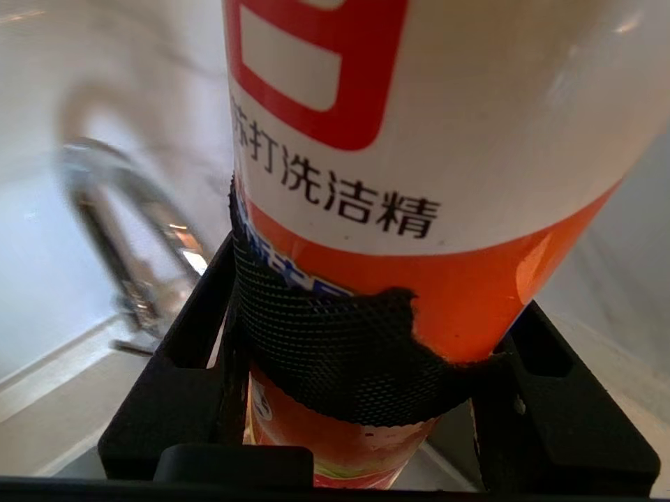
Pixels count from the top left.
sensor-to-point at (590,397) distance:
82mm
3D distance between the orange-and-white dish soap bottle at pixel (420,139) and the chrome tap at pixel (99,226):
403mm
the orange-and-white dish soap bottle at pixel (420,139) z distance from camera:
51mm
